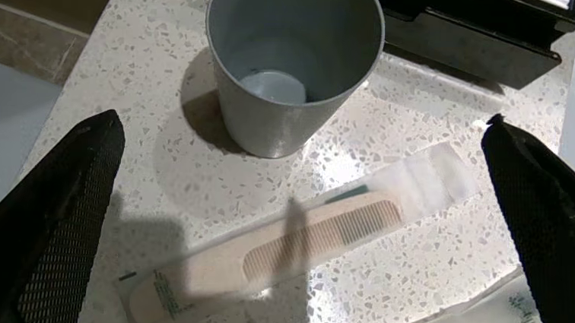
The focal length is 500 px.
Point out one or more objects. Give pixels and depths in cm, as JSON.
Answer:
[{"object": "grey plastic cup", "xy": [293, 52], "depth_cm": 29.6}, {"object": "translucent-wrapped beige comb packet", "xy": [293, 242], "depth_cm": 29.4}, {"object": "cream speckled stone counter", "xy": [142, 98], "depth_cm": 30.8}]

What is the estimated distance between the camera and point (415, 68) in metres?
0.34

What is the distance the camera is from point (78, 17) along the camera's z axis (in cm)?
55.3

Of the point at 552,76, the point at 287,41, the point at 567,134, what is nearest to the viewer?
the point at 287,41

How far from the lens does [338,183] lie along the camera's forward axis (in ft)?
1.01

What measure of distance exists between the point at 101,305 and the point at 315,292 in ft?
0.40

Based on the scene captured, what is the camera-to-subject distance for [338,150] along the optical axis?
31.5 cm

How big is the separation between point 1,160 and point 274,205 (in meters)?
0.37

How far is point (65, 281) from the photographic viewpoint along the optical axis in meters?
0.09

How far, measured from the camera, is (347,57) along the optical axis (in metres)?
0.25

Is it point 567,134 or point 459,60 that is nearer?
point 459,60

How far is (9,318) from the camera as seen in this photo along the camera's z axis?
6.7cm

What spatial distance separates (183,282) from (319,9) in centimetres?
16.6

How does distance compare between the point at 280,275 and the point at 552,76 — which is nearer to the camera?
the point at 280,275

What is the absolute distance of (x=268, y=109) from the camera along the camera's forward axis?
0.21m

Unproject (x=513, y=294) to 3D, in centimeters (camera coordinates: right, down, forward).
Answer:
(12.8, 7.5, 28.8)

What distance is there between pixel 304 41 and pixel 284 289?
5.63 inches

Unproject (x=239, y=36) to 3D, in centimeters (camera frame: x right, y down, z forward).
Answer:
(-2.6, -6.7, 26.2)
